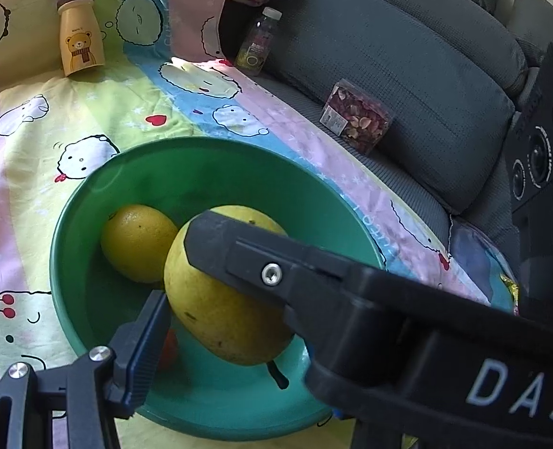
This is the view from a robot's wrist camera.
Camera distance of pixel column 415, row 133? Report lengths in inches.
Around 20 in.

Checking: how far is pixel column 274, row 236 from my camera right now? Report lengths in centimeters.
I'd say 7 cm.

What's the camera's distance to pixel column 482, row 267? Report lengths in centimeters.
Its depth is about 49 cm.

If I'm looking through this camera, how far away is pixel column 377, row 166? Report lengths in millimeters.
Its depth is about 518 mm.

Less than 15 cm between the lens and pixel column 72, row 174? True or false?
False

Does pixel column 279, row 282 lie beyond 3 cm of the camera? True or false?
True

